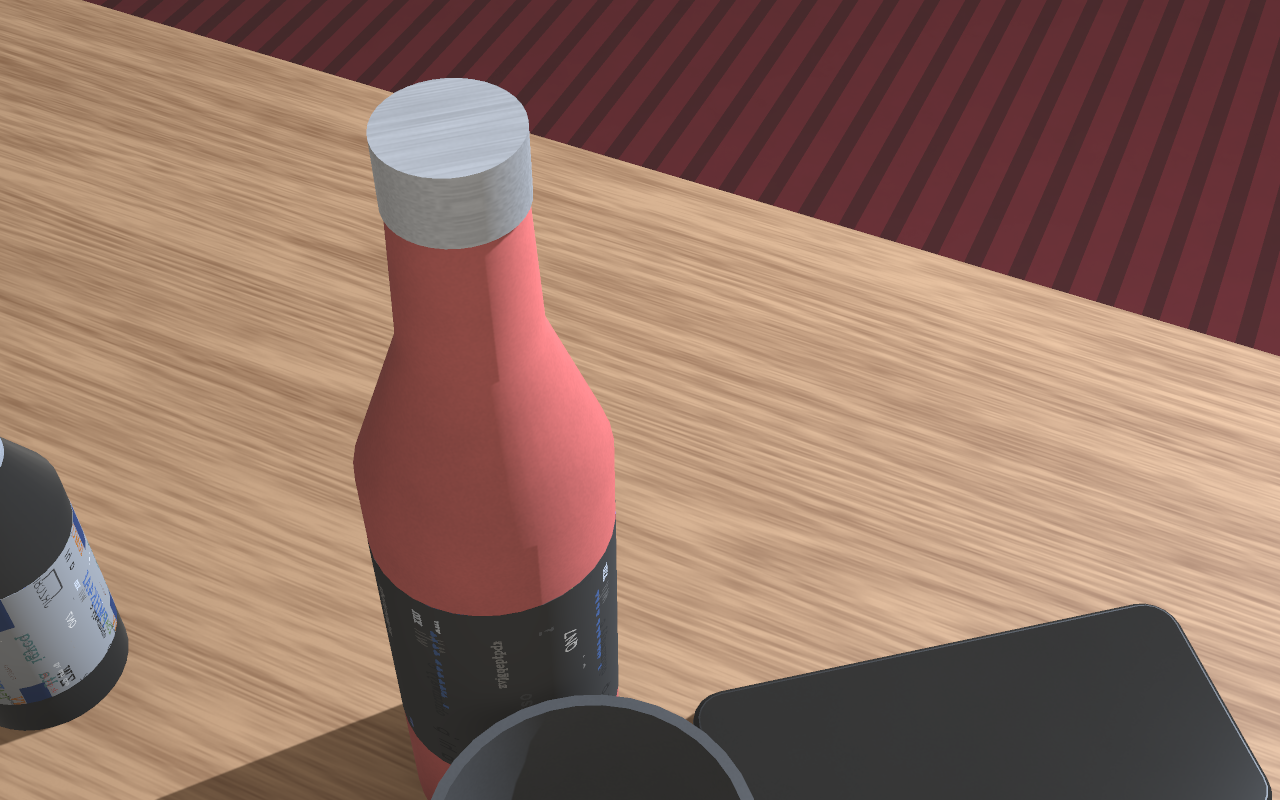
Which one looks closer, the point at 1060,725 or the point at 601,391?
the point at 1060,725

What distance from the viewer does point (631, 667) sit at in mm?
476

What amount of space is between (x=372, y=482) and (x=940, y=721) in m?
0.20

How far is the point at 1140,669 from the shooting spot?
0.47 metres

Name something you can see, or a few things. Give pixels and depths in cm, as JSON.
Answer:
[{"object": "bottle", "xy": [479, 436], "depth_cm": 32.0}]

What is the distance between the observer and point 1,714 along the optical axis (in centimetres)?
45.5

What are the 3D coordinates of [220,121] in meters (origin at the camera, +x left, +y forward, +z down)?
(0.179, 0.658, -0.119)

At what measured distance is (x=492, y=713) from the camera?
38.3cm

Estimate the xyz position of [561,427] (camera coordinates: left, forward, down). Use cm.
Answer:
(1.7, 33.1, 0.6)

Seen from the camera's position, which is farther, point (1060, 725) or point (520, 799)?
point (1060, 725)

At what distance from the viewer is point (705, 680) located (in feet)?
1.55

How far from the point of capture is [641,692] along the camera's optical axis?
0.47 meters

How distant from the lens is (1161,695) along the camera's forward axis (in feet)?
1.51

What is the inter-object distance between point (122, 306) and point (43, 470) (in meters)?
0.17

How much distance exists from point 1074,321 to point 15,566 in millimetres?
377

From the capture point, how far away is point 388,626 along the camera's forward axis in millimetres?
383

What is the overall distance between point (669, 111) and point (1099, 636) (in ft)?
5.51
